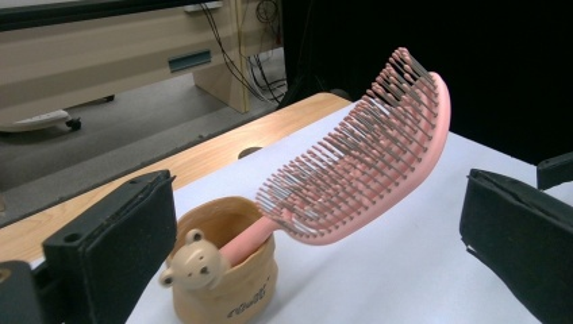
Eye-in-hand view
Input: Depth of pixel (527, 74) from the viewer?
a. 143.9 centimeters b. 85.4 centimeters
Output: b.
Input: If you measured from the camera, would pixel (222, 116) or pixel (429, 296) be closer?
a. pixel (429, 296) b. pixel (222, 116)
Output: a.
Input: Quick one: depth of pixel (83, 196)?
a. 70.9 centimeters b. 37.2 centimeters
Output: b.
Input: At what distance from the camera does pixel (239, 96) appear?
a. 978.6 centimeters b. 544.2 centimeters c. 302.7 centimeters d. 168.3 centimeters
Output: d.
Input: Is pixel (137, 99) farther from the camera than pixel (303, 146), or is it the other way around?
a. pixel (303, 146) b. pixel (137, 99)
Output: b.
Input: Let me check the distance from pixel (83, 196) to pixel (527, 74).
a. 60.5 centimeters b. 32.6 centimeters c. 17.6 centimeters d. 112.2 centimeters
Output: d.
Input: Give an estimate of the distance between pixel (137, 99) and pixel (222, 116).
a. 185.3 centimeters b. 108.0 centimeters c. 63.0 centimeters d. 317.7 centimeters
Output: c.
